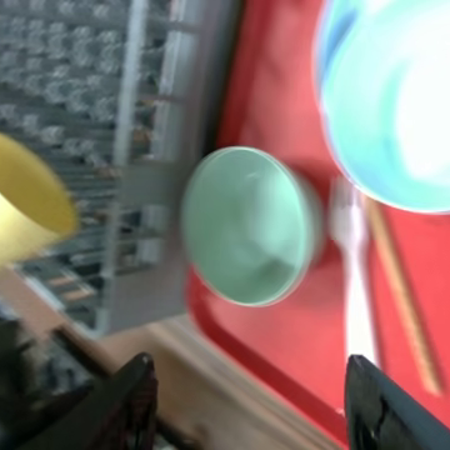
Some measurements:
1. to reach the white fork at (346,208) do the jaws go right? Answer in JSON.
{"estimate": true}
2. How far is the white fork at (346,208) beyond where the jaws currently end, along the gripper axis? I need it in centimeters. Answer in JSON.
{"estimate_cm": 20.2}
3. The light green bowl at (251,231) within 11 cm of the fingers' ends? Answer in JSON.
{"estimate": false}
